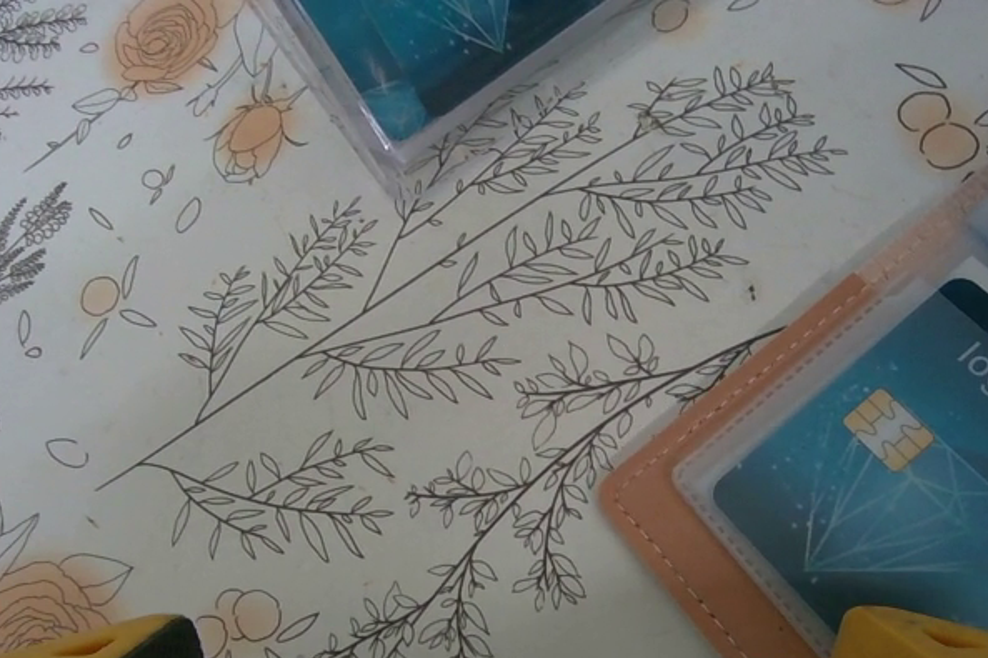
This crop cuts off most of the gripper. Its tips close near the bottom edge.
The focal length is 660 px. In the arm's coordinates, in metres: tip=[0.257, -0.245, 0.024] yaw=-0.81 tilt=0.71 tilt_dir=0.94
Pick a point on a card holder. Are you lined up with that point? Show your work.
Card holder: pixel (772, 653)
Spot straight below the gripper: (531, 632)
Offset right in the image: about 0.038 m
Offset up in the image: about -0.003 m
Image right, in the arm's axes = (cos(yaw), sin(yaw)) = (cos(-0.81), sin(-0.81)) = (0.689, -0.724)
Image up, in the arm's axes = (-sin(yaw), cos(yaw)) = (0.724, 0.689)
Move = offset right * image right + offset up * image up = 0.038 * (0.689, -0.724) + (-0.003) * (0.724, 0.689) = (0.024, -0.030) m
New position = tip + move = (0.257, -0.245) + (0.024, -0.030) = (0.281, -0.275) m
Distance to move = sqrt(0.024^2 + (-0.030)^2) = 0.038 m
Lined up (within 0.02 m)? 0.038 >= 0.02, so no
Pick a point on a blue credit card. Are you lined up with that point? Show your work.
Blue credit card: pixel (895, 492)
Spot straight below the gripper: (531, 632)
Offset right in the image: about 0.057 m
Offset up in the image: about 0.020 m
Image right, in the arm's axes = (cos(yaw), sin(yaw)) = (cos(-0.81), sin(-0.81)) = (0.689, -0.724)
Image up, in the arm's axes = (-sin(yaw), cos(yaw)) = (0.724, 0.689)
Move = offset right * image right + offset up * image up = 0.057 * (0.689, -0.724) + 0.020 * (0.724, 0.689) = (0.054, -0.027) m
New position = tip + move = (0.257, -0.245) + (0.054, -0.027) = (0.311, -0.272) m
Distance to move = sqrt(0.054^2 + (-0.027)^2) = 0.060 m
Lined up (within 0.02 m)? 0.060 >= 0.02, so no
